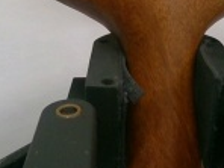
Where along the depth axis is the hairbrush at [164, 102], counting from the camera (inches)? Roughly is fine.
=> 3 in
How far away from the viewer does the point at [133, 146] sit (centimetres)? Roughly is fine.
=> 8 cm
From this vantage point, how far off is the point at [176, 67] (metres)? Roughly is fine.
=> 0.08 m
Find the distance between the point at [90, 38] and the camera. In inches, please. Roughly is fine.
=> 9 in
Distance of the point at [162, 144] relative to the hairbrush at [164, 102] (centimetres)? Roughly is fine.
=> 1 cm
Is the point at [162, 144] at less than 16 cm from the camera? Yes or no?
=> Yes
